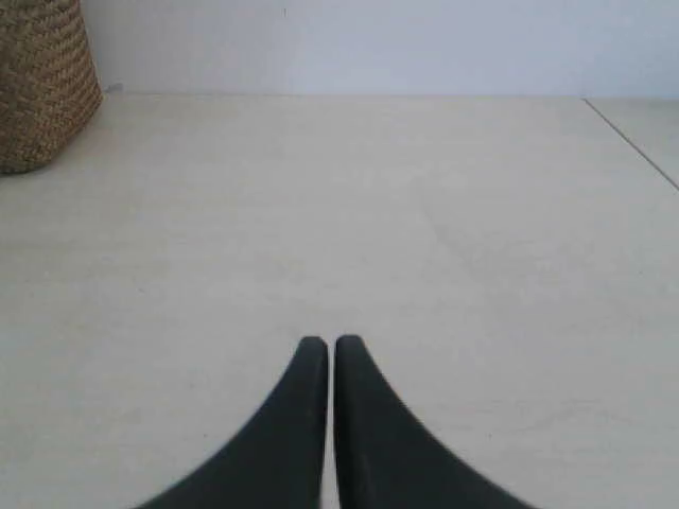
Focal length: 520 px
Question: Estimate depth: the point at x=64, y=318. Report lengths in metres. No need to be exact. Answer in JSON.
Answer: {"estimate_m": 0.34}

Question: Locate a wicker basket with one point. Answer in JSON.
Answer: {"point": [42, 80]}

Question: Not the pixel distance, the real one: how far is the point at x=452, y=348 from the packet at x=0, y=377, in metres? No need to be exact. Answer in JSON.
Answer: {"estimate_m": null}

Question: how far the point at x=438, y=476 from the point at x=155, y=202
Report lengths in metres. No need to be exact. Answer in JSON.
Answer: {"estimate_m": 0.43}

